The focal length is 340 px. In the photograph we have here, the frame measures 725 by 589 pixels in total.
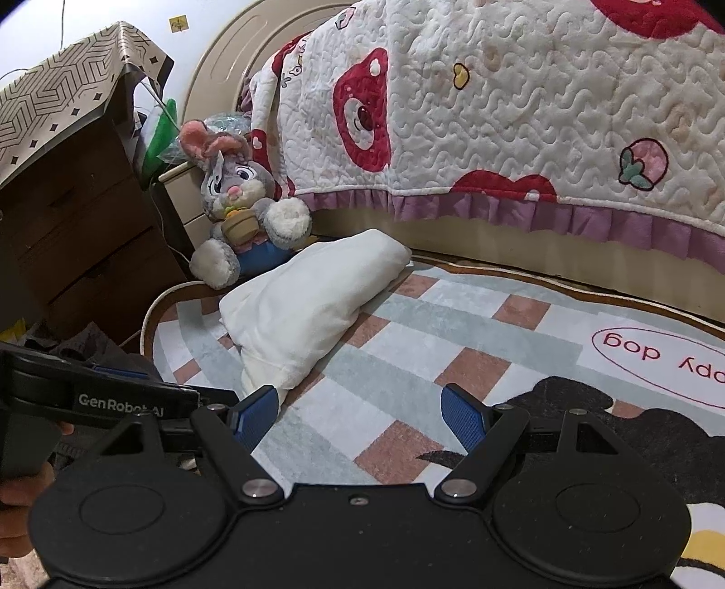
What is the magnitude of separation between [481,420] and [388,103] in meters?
0.542

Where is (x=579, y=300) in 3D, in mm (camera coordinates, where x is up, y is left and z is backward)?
(19, -310, -426)

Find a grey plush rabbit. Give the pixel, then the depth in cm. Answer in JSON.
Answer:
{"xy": [245, 209], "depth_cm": 75.9}

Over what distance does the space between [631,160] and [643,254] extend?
0.134 meters

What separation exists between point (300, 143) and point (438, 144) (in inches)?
15.47

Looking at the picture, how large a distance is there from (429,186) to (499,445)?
51.6cm

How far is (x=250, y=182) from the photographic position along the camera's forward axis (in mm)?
770

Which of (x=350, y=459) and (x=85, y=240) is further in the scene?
(x=85, y=240)

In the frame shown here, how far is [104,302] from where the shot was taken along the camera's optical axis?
1.863ft

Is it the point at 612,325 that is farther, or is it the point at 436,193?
the point at 436,193

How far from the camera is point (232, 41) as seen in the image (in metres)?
0.848

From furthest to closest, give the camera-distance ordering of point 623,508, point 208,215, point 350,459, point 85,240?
point 208,215 → point 85,240 → point 350,459 → point 623,508

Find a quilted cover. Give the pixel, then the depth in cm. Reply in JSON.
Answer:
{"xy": [521, 113], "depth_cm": 36.6}

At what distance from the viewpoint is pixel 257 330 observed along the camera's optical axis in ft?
1.653

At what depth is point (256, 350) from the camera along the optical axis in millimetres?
483

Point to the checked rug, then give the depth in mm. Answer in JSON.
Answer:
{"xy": [408, 363], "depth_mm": 448}

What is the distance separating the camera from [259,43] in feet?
2.947

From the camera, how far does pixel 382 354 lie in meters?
0.474

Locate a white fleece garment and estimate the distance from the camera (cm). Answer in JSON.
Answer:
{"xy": [313, 308], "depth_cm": 48.9}

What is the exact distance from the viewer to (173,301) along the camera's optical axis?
0.673 m

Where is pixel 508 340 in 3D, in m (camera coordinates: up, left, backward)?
(-0.035, -0.186, -0.420)
